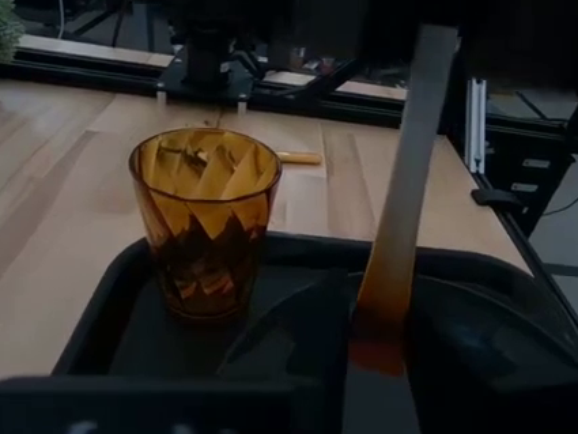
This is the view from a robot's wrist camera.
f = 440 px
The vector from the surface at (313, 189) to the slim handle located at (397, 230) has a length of 39.8 centimetres.
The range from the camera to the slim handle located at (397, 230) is 8.9 centimetres.
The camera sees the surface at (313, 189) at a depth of 48.6 centimetres.
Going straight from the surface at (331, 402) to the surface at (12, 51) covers 64.4 centimetres.
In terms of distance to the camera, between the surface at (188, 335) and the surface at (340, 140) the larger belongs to the surface at (340, 140).
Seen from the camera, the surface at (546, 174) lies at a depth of 65.9 centimetres.
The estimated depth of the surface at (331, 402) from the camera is 6.5 centimetres.
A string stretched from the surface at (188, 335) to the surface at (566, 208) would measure 226.6 centimetres.
